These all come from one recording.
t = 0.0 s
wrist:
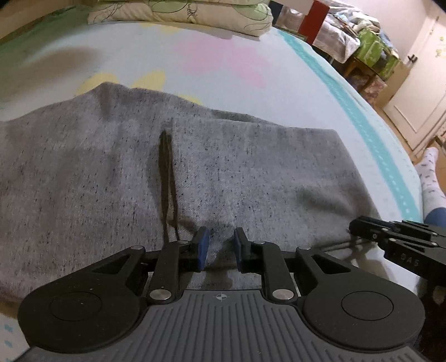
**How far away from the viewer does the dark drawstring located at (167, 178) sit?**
Around 16.8 cm.

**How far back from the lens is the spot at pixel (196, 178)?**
Around 16.6 cm.

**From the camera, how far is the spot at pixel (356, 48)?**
Around 120.8 cm.

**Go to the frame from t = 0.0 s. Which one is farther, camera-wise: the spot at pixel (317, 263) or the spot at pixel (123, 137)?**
The spot at pixel (123, 137).

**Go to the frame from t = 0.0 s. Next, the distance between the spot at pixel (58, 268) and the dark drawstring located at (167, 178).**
Around 11.6 cm.

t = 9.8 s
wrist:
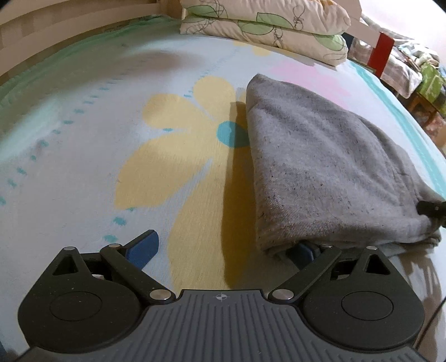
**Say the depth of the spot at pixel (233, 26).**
Around 60.6 cm.

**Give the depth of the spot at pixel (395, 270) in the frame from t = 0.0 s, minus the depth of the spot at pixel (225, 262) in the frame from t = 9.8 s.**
4.3 cm.

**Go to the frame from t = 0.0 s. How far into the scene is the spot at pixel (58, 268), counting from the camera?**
Around 10.9 cm.

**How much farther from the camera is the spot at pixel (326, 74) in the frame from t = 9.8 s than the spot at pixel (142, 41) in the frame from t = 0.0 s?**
16.8 cm.

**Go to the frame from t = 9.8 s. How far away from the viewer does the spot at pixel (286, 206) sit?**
Around 13.3 cm.

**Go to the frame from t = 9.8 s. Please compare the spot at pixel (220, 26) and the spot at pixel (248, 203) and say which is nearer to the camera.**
The spot at pixel (248, 203).

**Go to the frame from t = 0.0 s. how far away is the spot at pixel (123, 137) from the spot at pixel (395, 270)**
Around 36.5 cm.

